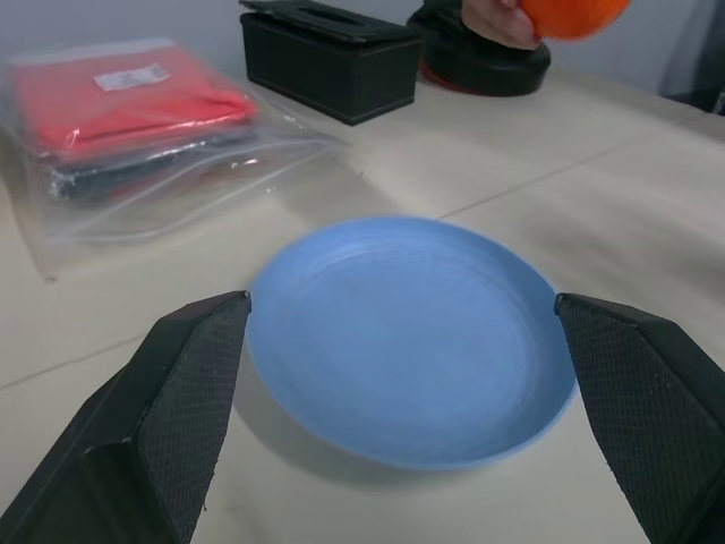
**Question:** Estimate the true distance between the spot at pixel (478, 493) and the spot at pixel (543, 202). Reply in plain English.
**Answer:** Straight line: 289 mm.

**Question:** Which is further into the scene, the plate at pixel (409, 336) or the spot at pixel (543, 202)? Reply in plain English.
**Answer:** The spot at pixel (543, 202) is farther.

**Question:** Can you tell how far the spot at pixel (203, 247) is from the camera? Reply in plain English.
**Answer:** It's 326 mm away.

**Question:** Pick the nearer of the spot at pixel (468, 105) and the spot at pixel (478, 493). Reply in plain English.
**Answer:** The spot at pixel (478, 493), by the look of it.

